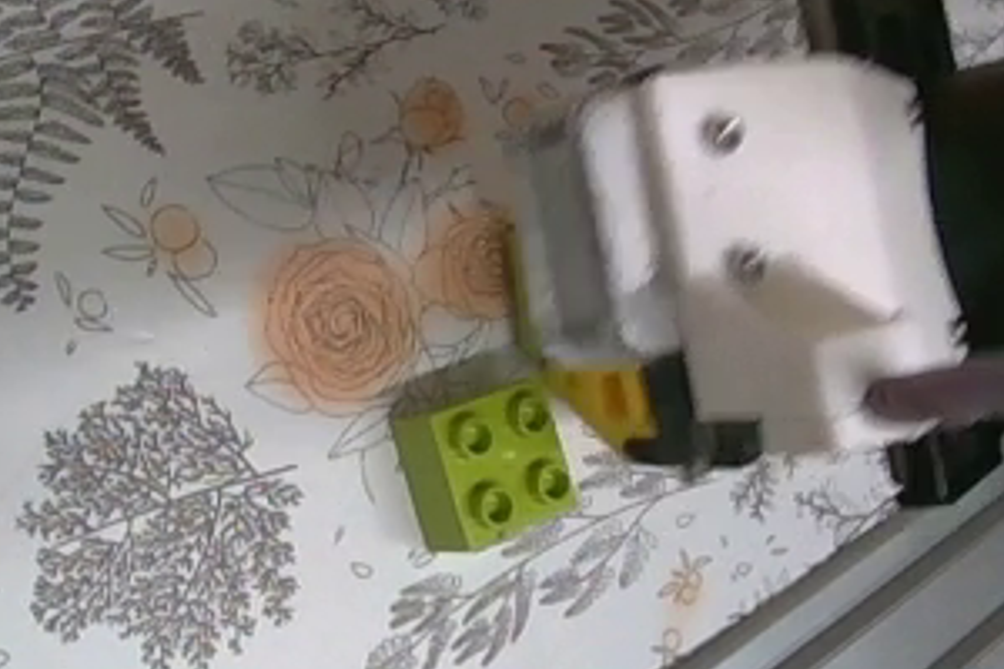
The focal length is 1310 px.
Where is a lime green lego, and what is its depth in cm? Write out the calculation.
Pixel: (486, 466)
Opposite edges: (413, 492), (560, 447)
Apparent size = sqrt((560 - 413)^2 + (492 - 447)^2) = 154 px
True size ≈ 3.5 cm
Distance = focal length * true size / apparent size = 1310 * 3.5 / 154 = 29.8 cm
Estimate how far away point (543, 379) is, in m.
0.32
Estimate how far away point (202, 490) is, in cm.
27.6
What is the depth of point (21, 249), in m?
0.26
